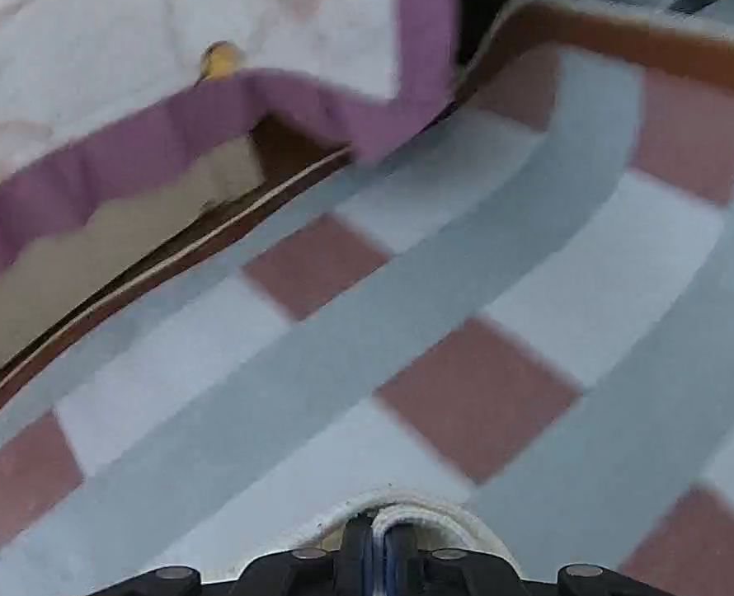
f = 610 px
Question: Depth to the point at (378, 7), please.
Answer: 31.0 centimetres

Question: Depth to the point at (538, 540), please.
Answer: 21.3 centimetres

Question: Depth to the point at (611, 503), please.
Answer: 21.6 centimetres

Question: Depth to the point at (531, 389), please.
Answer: 26.1 centimetres

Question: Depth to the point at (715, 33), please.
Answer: 24.6 centimetres

